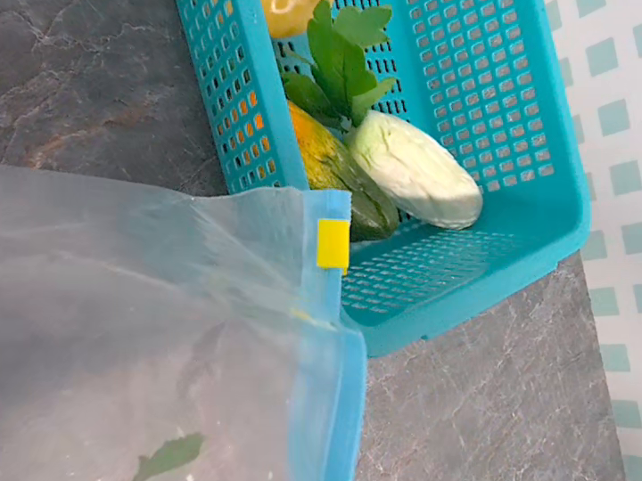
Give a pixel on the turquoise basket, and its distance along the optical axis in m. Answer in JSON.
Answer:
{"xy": [479, 27], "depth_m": 0.449}

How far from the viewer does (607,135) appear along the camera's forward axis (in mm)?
638

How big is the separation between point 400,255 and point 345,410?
1.009 ft

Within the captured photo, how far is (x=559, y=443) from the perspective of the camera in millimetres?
549

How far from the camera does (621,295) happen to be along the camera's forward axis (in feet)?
2.121

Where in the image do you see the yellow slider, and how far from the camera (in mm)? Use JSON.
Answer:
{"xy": [332, 242], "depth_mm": 152}

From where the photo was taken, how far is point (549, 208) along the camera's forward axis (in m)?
0.434

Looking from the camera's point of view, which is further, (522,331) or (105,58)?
(522,331)

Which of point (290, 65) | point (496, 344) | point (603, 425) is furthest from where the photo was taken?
point (603, 425)

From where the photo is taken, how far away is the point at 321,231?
0.505 ft

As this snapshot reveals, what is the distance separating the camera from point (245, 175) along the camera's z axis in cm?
32.8

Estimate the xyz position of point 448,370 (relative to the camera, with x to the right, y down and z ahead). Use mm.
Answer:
(100, 97, 467)

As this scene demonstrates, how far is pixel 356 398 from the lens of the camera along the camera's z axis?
4.23 inches

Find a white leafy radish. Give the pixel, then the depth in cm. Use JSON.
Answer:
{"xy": [415, 171], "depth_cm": 41.1}

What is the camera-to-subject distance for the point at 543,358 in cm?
55.4

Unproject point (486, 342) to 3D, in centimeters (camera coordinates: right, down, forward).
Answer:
(14.0, 8.2, 50.3)

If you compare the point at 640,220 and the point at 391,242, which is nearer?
the point at 391,242

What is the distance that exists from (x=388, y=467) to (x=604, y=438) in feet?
1.023

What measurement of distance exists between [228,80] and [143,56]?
63 mm

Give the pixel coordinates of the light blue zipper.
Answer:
(334,416)

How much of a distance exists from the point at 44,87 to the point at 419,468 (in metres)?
0.336
